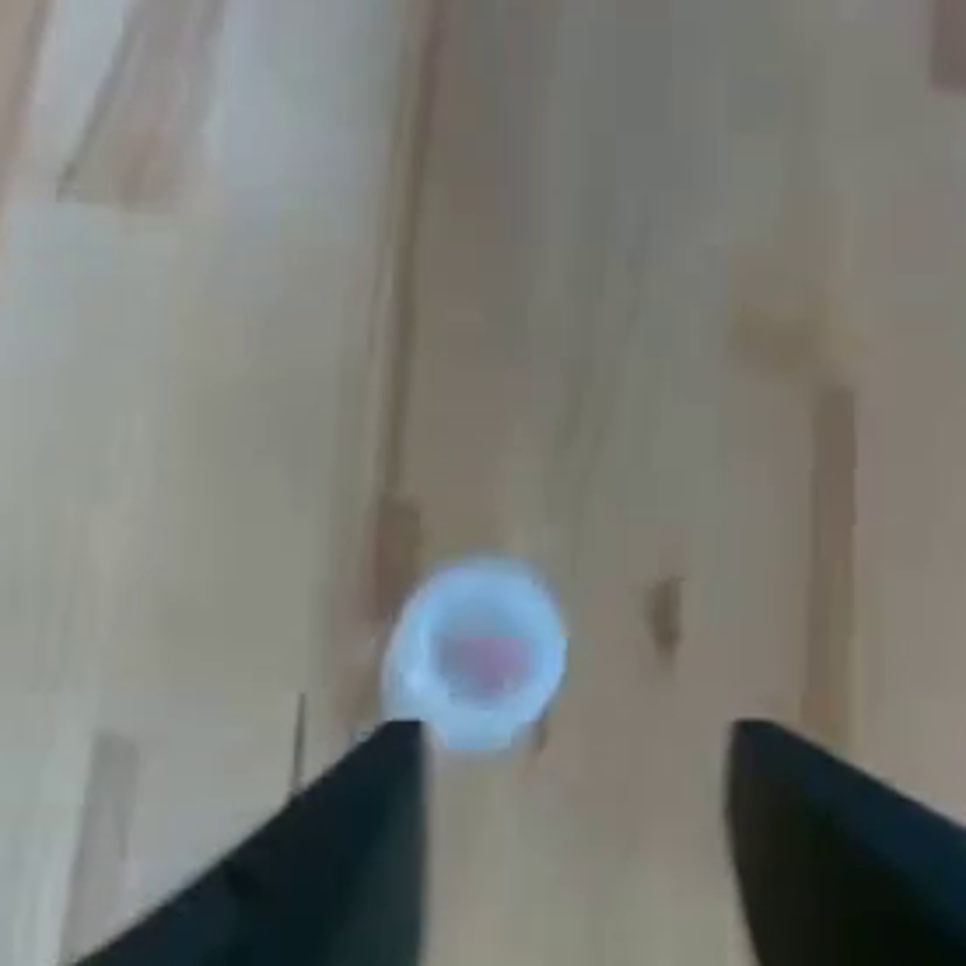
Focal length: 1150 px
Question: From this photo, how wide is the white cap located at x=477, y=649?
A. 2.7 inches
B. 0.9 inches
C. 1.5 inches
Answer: C

